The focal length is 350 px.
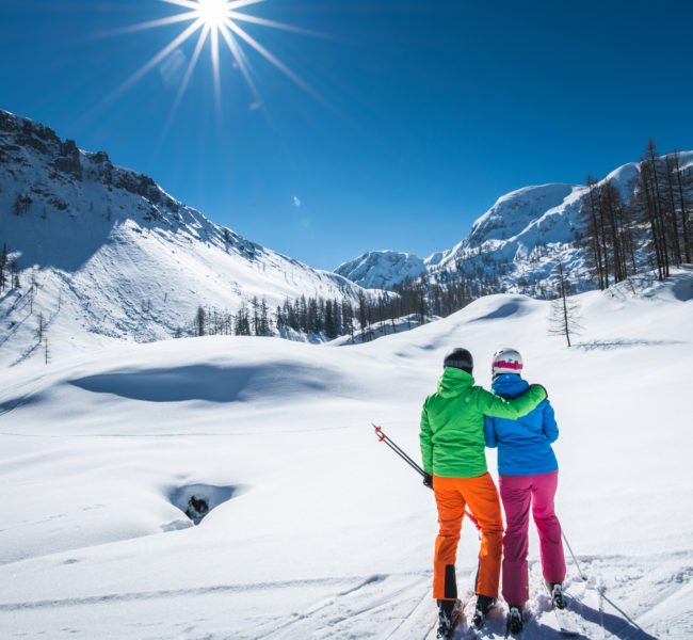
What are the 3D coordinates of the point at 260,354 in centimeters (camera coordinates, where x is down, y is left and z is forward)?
(240, 594, 2389)

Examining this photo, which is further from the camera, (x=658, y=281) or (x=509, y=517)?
(x=658, y=281)

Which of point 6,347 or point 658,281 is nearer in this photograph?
point 658,281

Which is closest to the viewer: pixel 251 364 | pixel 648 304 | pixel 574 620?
pixel 574 620

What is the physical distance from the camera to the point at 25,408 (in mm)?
17797

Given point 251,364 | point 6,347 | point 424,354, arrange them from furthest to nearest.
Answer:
point 6,347, point 424,354, point 251,364

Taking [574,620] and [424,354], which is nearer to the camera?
[574,620]

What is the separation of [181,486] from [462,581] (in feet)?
26.5

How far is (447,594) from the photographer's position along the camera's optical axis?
313 cm

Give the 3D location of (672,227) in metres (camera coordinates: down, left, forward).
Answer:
(-8.76, -30.94, 32.81)

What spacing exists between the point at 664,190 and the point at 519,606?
133 ft

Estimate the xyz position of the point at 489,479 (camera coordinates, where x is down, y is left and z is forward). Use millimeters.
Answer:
(1534, -1380, 3324)

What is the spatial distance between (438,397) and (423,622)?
2.04m

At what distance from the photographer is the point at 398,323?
78.8 metres

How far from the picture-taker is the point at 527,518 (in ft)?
10.8

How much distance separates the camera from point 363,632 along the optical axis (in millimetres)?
3084

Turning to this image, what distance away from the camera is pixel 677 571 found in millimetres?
3266

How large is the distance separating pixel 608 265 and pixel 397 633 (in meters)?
44.1

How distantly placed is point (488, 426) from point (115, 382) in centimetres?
2218

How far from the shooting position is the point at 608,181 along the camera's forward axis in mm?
33062

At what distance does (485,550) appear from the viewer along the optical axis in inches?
131

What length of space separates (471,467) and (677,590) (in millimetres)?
1957

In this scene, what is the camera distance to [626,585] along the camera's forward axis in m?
3.25
